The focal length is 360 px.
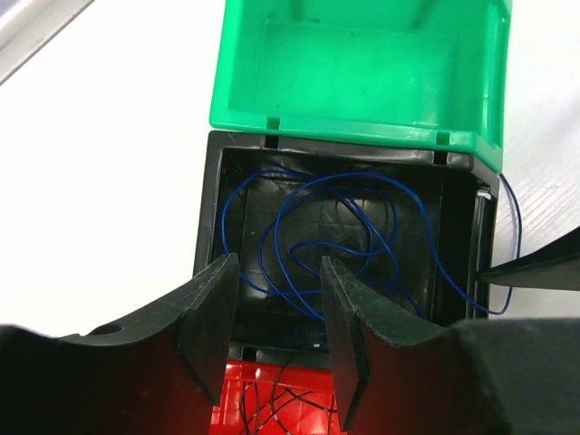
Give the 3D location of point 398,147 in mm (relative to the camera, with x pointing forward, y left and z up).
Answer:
(188, -56, 40)

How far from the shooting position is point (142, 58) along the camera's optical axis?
0.899 feet

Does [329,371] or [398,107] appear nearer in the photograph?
[329,371]

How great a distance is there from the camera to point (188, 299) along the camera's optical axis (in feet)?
0.311

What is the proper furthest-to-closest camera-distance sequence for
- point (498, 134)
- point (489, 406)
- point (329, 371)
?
point (498, 134)
point (329, 371)
point (489, 406)

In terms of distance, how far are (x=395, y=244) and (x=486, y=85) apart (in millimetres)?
117

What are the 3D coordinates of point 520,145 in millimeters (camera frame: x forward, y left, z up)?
(258, -168, 57)

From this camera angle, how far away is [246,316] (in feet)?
0.790

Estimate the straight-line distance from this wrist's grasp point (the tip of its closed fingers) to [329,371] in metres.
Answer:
0.074

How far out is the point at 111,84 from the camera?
0.899 ft

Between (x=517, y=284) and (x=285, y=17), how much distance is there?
0.236 m

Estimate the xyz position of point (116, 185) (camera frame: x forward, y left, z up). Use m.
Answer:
(0.270, 0.135, 0.029)

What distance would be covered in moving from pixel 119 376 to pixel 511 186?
28.2cm

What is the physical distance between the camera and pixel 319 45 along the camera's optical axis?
26.6 centimetres

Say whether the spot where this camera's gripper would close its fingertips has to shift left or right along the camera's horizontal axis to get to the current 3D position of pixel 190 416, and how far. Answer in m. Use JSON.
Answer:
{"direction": "left", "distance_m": 0.018}

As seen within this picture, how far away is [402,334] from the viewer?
0.221 ft

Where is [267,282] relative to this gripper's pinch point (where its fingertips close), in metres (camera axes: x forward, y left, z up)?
(0.110, 0.012, -0.027)

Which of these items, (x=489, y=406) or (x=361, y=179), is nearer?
(x=489, y=406)

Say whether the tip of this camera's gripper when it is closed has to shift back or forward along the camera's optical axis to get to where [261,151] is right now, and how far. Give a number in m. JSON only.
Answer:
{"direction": "forward", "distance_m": 0.040}

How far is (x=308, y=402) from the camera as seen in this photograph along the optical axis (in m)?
0.248

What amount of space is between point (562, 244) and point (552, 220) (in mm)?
110

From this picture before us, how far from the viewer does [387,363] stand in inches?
1.91

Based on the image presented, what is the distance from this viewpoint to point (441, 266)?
0.800 ft

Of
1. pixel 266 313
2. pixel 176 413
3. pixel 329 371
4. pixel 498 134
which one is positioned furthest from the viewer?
pixel 266 313

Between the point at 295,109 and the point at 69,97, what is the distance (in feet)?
0.584

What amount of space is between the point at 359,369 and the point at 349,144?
5.62 inches

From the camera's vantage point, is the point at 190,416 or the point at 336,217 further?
the point at 336,217
